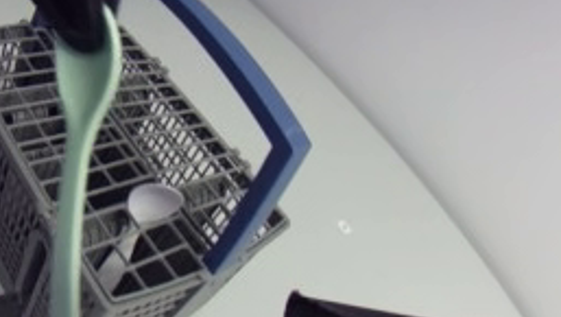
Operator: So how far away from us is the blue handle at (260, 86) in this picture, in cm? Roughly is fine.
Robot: Maybe 23 cm.
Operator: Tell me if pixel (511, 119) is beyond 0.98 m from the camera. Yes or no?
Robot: no
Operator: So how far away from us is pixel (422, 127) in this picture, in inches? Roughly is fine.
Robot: I'd estimate 31 in.
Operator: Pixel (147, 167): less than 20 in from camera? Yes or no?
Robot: yes
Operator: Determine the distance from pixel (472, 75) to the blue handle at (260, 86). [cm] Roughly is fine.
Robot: 60 cm or so.
